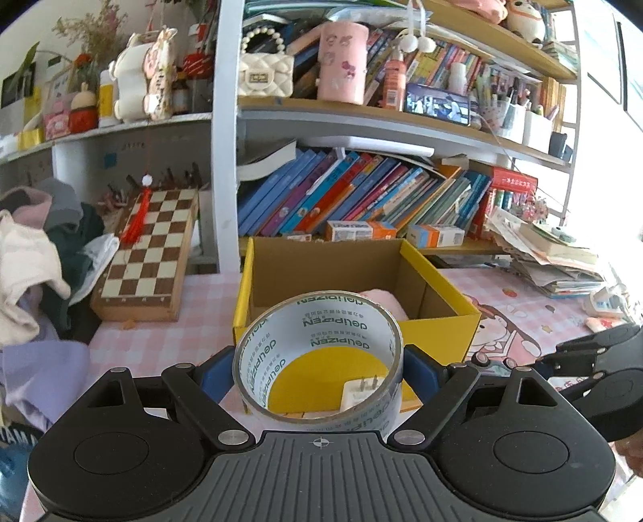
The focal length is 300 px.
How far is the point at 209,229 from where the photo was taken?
1.987 ft

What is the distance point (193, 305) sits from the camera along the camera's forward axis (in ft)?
1.516

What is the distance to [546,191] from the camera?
29.85 inches

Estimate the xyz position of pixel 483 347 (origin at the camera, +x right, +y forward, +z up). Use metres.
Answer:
(0.250, 0.410, -0.110)

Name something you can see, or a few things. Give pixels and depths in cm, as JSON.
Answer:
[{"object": "yellow box", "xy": [438, 333], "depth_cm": 27.4}]

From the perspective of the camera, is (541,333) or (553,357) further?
(541,333)

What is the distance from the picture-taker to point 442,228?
2.233 ft

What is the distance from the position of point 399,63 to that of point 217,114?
14.59 inches

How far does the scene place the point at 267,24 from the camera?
0.399 m

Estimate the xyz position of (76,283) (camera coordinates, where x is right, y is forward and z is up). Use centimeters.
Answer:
(-38.4, 35.2, -1.0)

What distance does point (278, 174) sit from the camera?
23.60 inches

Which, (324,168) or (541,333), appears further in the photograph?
(324,168)

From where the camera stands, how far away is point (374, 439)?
5.9 cm

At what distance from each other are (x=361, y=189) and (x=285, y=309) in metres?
0.554

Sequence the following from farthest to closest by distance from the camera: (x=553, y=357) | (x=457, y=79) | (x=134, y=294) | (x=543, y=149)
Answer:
(x=543, y=149) > (x=457, y=79) > (x=134, y=294) > (x=553, y=357)

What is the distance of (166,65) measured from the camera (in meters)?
0.389

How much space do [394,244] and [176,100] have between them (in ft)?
1.656

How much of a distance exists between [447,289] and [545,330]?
12.36 inches
